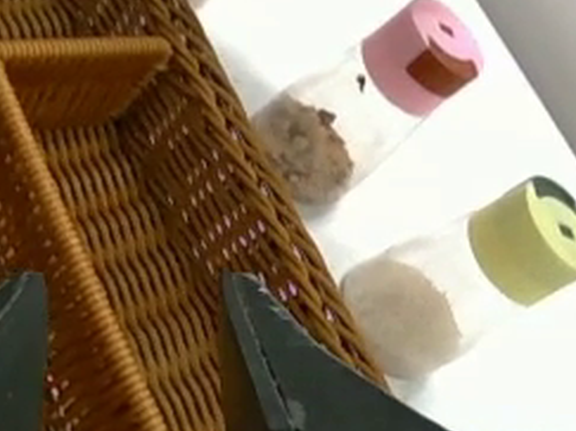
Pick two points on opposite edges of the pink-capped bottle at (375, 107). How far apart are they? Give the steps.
Physical span ≈ 4.8 cm
Opposite edges: (338, 63), (404, 140)
Span in pixels = √((404 - 338)² + (140 - 63)²) = 101 px
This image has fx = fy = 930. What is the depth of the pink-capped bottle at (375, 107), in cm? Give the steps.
Distance = focal length · physical span / span in pixels = 930 · 4.8 / 101 = 44.2 cm
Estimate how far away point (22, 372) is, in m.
0.132
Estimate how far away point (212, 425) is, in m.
0.356
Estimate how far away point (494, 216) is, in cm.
39.1
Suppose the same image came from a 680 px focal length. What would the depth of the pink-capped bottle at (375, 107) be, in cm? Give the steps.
Distance = focal length · physical span / span in pixels = 680 · 4.8 / 101 = 32.3 cm
